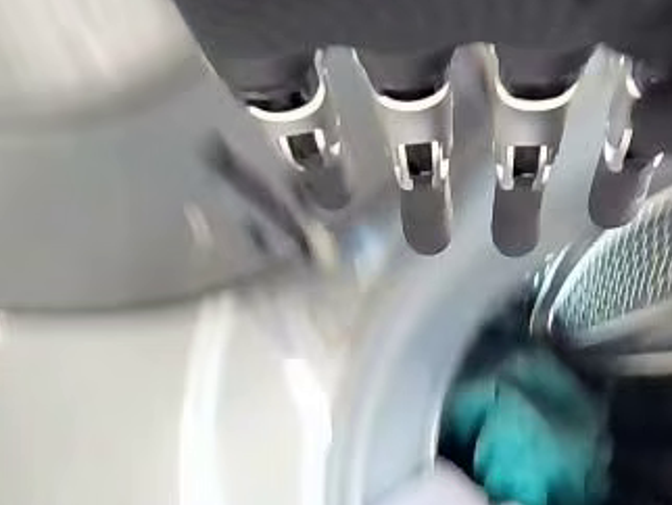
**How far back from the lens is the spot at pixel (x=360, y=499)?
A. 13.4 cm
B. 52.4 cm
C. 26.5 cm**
C

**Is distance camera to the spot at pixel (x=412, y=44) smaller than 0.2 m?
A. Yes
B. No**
A

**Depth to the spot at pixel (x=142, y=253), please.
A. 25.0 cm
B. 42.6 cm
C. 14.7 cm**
A

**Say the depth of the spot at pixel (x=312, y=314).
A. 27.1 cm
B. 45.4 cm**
A

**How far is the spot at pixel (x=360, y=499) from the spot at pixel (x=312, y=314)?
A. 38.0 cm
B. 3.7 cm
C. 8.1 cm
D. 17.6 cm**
C

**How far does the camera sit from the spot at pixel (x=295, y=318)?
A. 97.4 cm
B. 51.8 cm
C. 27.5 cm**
C

